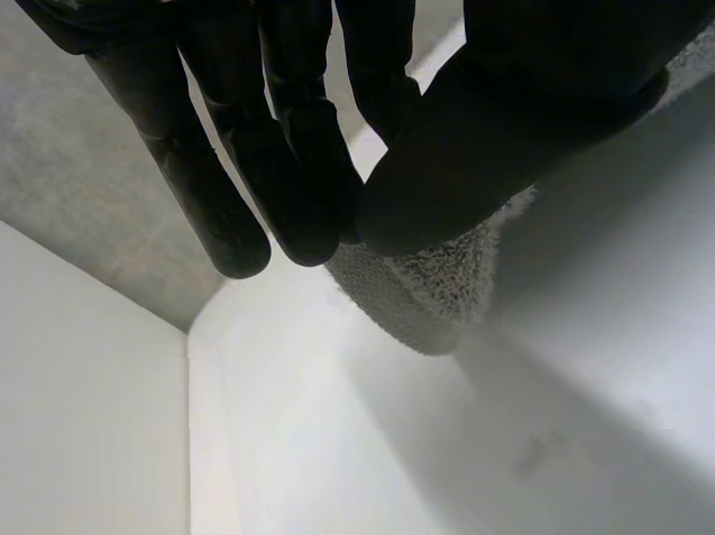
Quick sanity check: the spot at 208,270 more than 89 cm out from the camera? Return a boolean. False
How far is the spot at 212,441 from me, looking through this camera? 43.8 cm
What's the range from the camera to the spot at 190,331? 69.5 cm
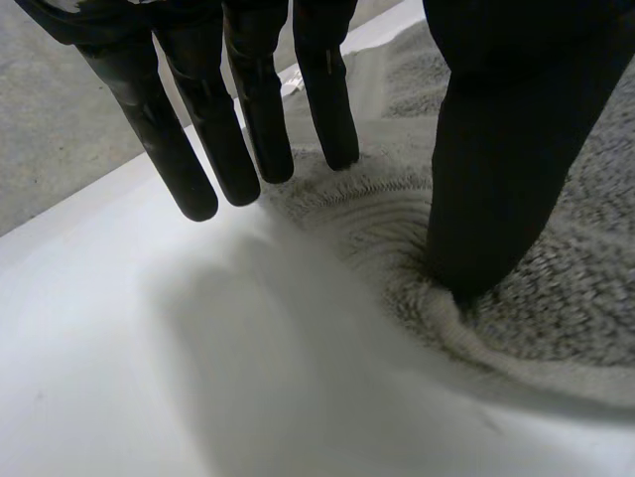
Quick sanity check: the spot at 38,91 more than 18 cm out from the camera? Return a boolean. True
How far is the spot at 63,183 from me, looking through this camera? 46.3 cm
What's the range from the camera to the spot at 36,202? 45.0 cm
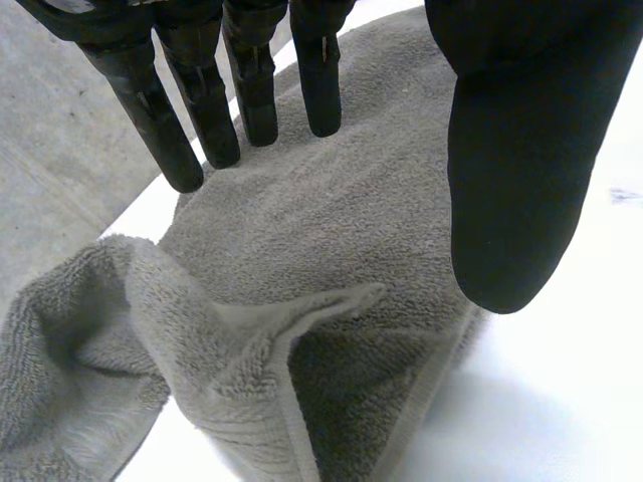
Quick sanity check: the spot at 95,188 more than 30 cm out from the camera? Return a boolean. True
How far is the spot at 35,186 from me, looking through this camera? 56.5 cm
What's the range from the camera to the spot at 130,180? 66.3 cm
